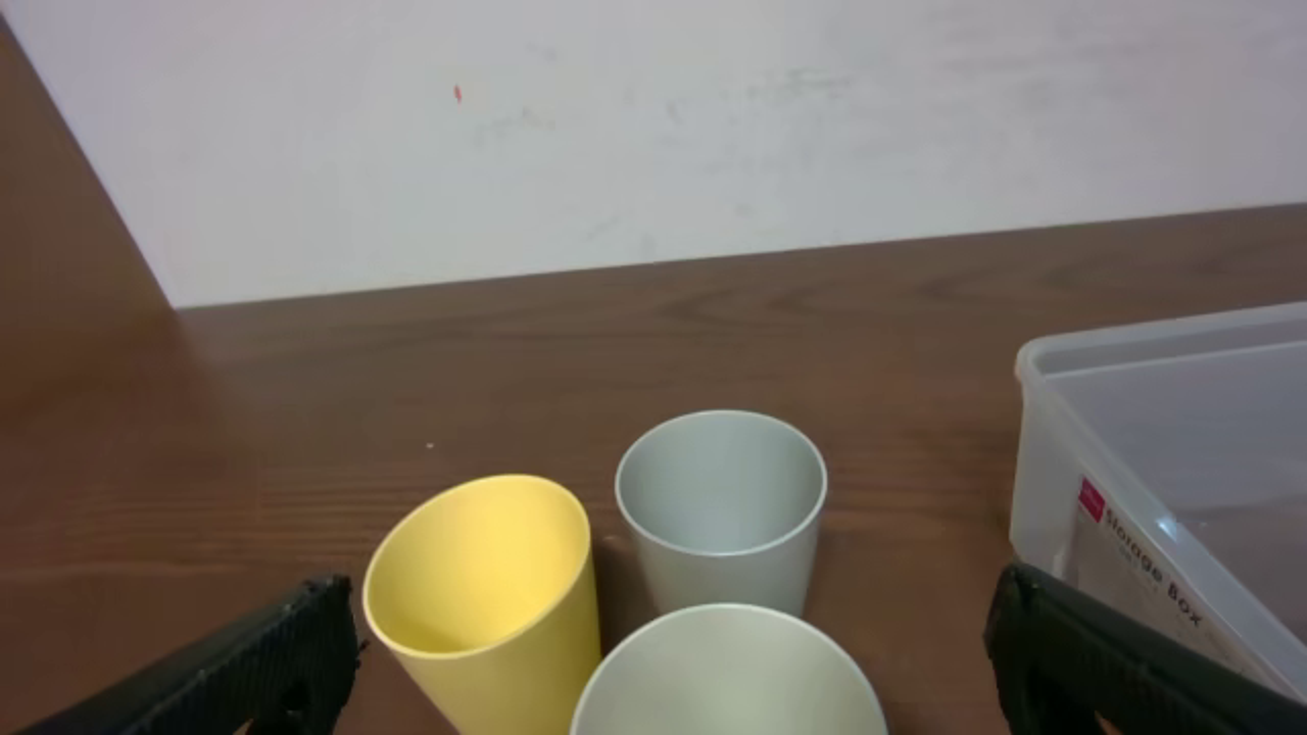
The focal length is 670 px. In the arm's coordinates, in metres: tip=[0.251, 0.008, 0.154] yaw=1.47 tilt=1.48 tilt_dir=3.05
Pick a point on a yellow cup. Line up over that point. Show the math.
Yellow cup: at (487, 601)
Where the gripper would land: below the picture
Offset right in the picture ≈ -0.086 m
Offset up in the picture ≈ 0.120 m
Picture right, in the arm's axes = (cos(yaw), sin(yaw)) = (cos(1.47), sin(1.47)) = (0.101, 0.995)
Picture up, in the arm's axes = (-sin(yaw), cos(yaw)) = (-0.995, 0.101)
Move = offset right × picture right + offset up × picture up = -0.086 × (0.101, 0.995) + 0.120 × (-0.995, 0.101) = (-0.128, -0.073) m
Target = tip + move = (0.251, 0.008) + (-0.128, -0.073) = (0.123, -0.065) m
Length of the move = √((-0.128)² + (-0.073)²) = 0.147 m
Lined up before moving (within 0.02 m)? 0.147 ≥ 0.02, so no
